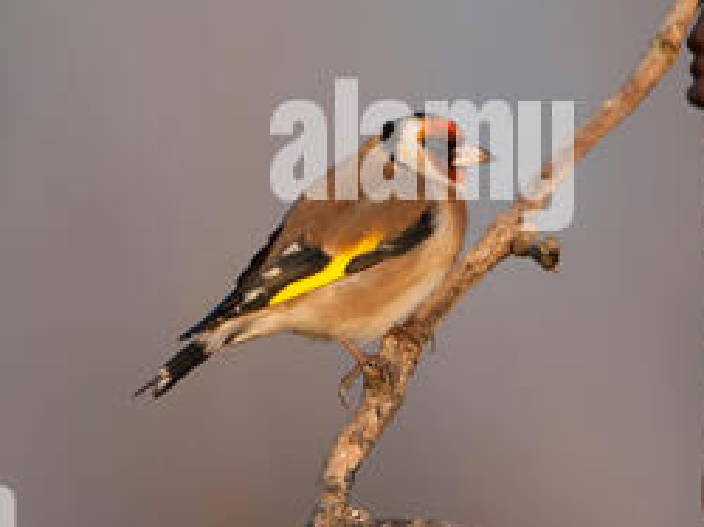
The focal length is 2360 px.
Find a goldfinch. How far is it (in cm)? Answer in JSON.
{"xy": [350, 249], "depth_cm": 80.0}
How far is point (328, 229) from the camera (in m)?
0.794
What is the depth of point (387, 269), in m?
0.814
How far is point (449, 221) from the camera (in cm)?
82.1
